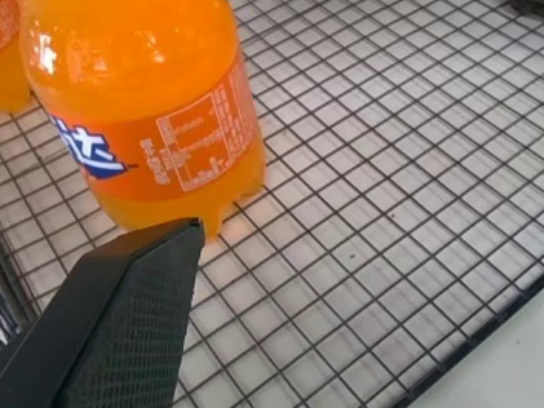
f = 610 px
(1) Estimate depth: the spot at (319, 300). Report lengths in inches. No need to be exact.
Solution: 8 inches
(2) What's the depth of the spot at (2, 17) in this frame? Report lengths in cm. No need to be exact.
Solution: 26 centimeters
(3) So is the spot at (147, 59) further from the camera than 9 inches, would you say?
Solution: No
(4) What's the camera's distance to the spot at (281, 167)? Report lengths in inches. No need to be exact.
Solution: 10 inches
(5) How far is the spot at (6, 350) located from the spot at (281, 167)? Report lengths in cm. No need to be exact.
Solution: 19 centimeters
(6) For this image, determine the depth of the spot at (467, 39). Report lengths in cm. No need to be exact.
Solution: 28 centimeters
